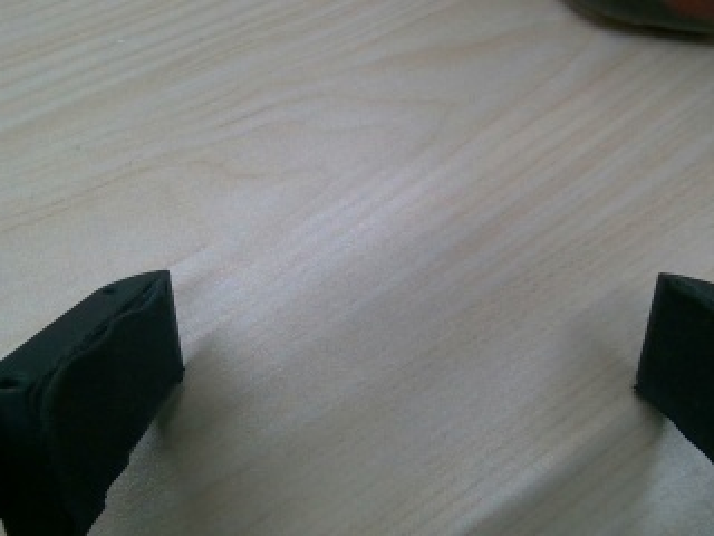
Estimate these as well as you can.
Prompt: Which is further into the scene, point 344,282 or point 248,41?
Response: Point 248,41

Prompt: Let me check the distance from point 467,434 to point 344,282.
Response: 4.0 cm

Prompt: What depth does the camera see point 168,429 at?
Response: 9.4 cm

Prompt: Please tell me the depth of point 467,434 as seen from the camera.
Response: 9.2 cm

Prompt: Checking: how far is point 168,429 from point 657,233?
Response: 11.4 cm

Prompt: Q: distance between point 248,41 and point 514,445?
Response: 12.7 cm

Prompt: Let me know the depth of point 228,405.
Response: 9.5 cm

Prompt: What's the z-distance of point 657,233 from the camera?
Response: 11.0 cm

